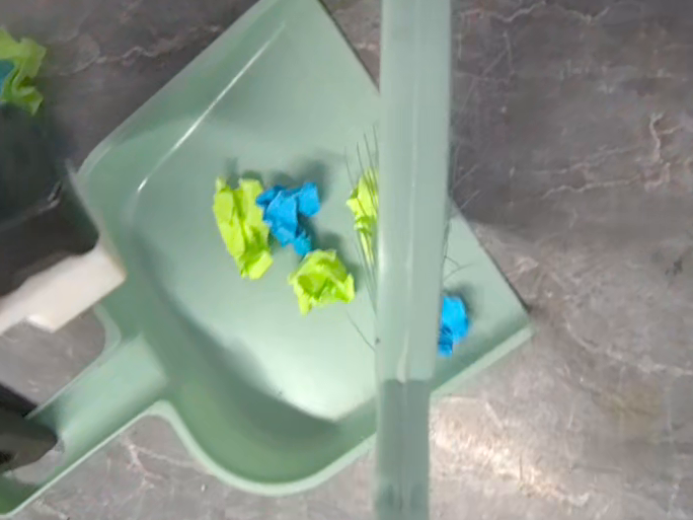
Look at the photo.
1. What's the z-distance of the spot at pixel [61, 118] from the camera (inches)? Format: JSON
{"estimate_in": 11.7}
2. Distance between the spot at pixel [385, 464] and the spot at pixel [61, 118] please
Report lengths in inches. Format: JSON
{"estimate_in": 10.0}
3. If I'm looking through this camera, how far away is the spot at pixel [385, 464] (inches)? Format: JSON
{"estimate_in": 3.5}
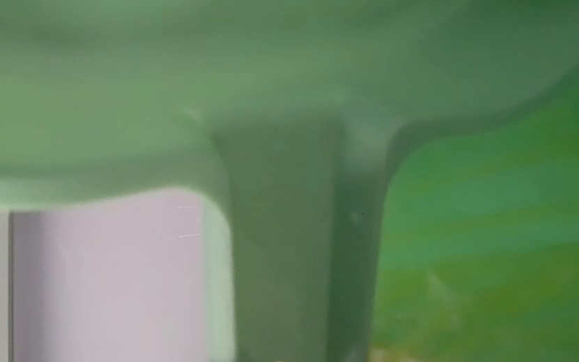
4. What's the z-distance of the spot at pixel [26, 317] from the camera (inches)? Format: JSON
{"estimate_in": 16.2}
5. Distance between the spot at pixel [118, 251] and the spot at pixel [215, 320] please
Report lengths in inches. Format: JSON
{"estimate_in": 16.5}
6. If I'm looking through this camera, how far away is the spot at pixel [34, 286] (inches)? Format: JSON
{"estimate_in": 16.4}
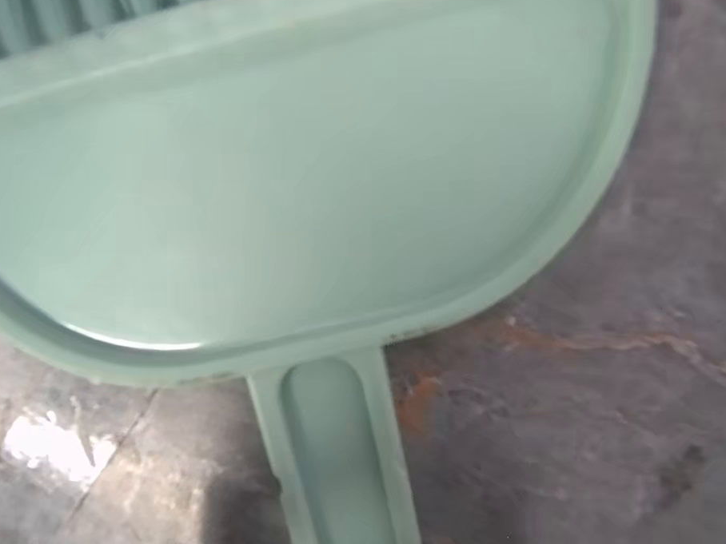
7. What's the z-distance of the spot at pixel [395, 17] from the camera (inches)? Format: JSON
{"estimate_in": 3.3}
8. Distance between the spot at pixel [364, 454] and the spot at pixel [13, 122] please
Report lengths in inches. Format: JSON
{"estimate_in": 3.1}
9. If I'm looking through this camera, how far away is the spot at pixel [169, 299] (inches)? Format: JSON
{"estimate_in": 3.7}
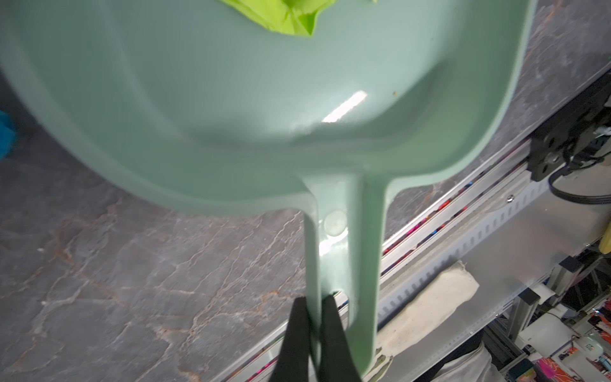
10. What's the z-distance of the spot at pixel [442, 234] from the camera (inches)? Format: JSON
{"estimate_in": 9.2}
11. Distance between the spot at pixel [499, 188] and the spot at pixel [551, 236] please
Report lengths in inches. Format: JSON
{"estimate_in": 10.7}
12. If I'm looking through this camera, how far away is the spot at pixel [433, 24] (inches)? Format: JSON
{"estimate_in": 3.5}
